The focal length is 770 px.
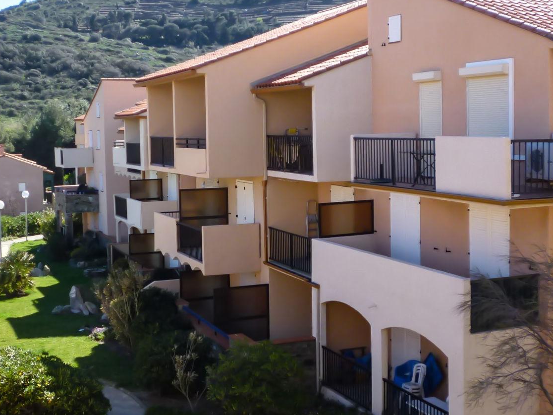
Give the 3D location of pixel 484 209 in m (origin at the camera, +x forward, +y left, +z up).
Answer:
(14.74, -3.94, -0.04)

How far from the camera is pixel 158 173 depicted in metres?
32.4

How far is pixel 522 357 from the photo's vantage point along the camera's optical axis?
13.2 m

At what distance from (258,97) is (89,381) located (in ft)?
30.2

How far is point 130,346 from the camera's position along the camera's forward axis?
23305 mm

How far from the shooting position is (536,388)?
13.5m

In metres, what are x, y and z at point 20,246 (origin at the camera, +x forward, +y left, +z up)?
(45.14, 15.03, -2.26)

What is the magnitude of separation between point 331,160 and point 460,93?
14.1 ft

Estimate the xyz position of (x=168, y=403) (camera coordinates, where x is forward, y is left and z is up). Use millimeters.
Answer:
(18540, 2581, -4663)

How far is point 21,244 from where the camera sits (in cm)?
4635

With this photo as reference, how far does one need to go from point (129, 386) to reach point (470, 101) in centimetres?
1113

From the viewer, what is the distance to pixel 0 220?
39.8 m

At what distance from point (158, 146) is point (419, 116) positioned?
1243 centimetres

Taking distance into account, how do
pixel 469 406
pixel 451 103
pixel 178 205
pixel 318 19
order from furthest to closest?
pixel 178 205, pixel 318 19, pixel 451 103, pixel 469 406

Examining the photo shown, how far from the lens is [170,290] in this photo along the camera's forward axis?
26003 millimetres

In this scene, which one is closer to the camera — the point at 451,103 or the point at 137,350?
the point at 451,103

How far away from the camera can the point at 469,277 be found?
44.7 ft

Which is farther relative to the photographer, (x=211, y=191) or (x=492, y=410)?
(x=211, y=191)

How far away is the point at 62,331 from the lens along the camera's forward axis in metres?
25.8

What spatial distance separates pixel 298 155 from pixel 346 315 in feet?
13.9

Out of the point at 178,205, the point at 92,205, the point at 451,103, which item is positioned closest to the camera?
the point at 451,103

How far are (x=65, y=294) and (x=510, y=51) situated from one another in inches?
906
